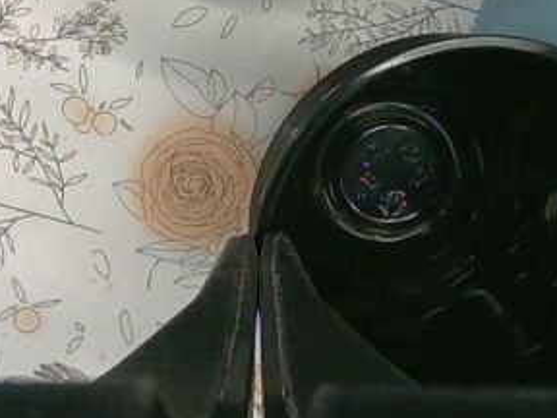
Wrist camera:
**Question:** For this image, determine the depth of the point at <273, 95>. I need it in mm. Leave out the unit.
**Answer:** 259

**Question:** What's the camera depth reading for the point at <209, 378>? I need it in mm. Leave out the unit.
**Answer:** 81

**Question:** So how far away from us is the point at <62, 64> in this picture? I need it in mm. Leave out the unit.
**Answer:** 251

